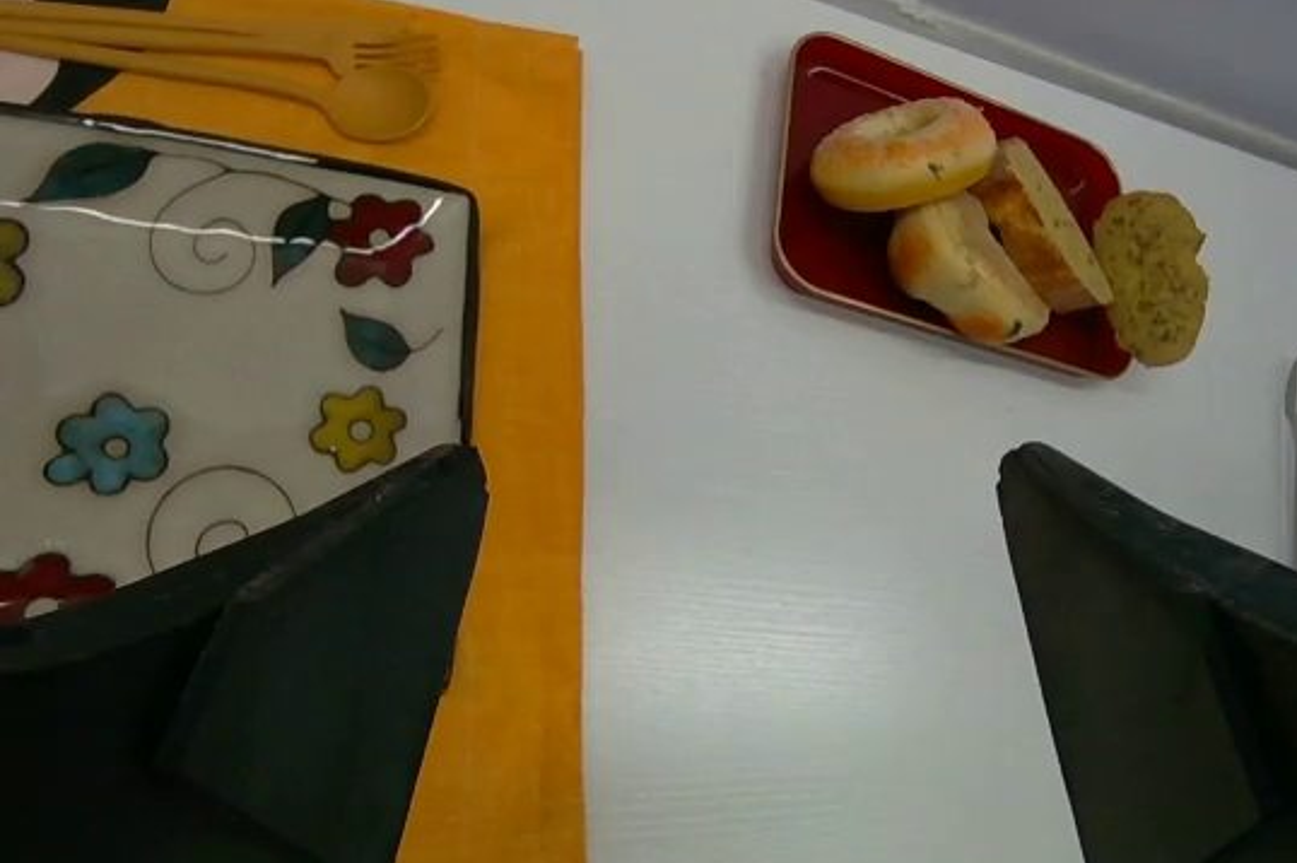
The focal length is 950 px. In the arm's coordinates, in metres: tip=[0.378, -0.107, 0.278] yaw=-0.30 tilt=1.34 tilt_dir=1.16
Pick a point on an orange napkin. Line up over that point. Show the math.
Orange napkin: at (495, 825)
Where the gripper would land: (476, 650)
Offset right in the picture ≈ 0.016 m
Offset up in the picture ≈ -0.061 m
Picture right, in the arm's axes = (cos(yaw), sin(yaw)) = (cos(-0.30), sin(-0.30)) = (0.955, -0.296)
Picture up, in the arm's axes = (-sin(yaw), cos(yaw)) = (0.296, 0.955)
Move = offset right × picture right + offset up × picture up = 0.016 × (0.955, -0.296) + (-0.061) × (0.296, 0.955) = (-0.003, -0.063) m
Target = tip + move = (0.378, -0.107) + (-0.003, -0.063) = (0.375, -0.170) m
Length of the move = √((-0.003)² + (-0.063)²) = 0.063 m
Already lined up (within 0.02 m)? 0.063 ≥ 0.02, so no
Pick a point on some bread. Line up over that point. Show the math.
Bread: at (1047, 244)
Where the gripper would land: (476, 650)
Offset right in the picture ≈ 0.255 m
Offset up in the picture ≈ 0.211 m
Picture right, in the arm's axes = (cos(yaw), sin(yaw)) = (cos(-0.30), sin(-0.30)) = (0.955, -0.296)
Picture up, in the arm's axes = (-sin(yaw), cos(yaw)) = (0.296, 0.955)
Move = offset right × picture right + offset up × picture up = 0.255 × (0.955, -0.296) + 0.211 × (0.296, 0.955) = (0.306, 0.126) m
Target = tip + move = (0.378, -0.107) + (0.306, 0.126) = (0.684, 0.019) m
Length of the move = √(0.306² + 0.126²) = 0.331 m
Already lined up (within 0.02 m)? 0.331 ≥ 0.02, so no
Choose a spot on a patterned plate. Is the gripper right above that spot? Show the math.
Patterned plate: at (237, 324)
Where the gripper would land: (476, 650)
Offset right in the picture ≈ -0.104 m
Offset up in the picture ≈ 0.111 m
Picture right, in the arm's axes = (cos(yaw), sin(yaw)) = (cos(-0.30), sin(-0.30)) = (0.955, -0.296)
Picture up, in the arm's axes = (-sin(yaw), cos(yaw)) = (0.296, 0.955)
Move = offset right × picture right + offset up × picture up = -0.104 × (0.955, -0.296) + 0.111 × (0.296, 0.955) = (-0.066, 0.137) m
Target = tip + move = (0.378, -0.107) + (-0.066, 0.137) = (0.312, 0.030) m
Length of the move = √((-0.066)² + 0.137²) = 0.152 m
Lined up (within 0.02 m)? 0.152 ≥ 0.02, so no
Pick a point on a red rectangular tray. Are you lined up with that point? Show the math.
Red rectangular tray: at (828, 251)
Where the gripper would land: (476, 650)
Offset right in the picture ≈ 0.151 m
Offset up in the picture ≈ 0.206 m
Picture right, in the arm's axes = (cos(yaw), sin(yaw)) = (cos(-0.30), sin(-0.30)) = (0.955, -0.296)
Picture up, in the arm's axes = (-sin(yaw), cos(yaw)) = (0.296, 0.955)
Move = offset right × picture right + offset up × picture up = 0.151 × (0.955, -0.296) + 0.206 × (0.296, 0.955) = (0.205, 0.152) m
Target = tip + move = (0.378, -0.107) + (0.205, 0.152) = (0.583, 0.045) m
Length of the move = √(0.205² + 0.152²) = 0.255 m
Lined up (within 0.02 m)? 0.255 ≥ 0.02, so no
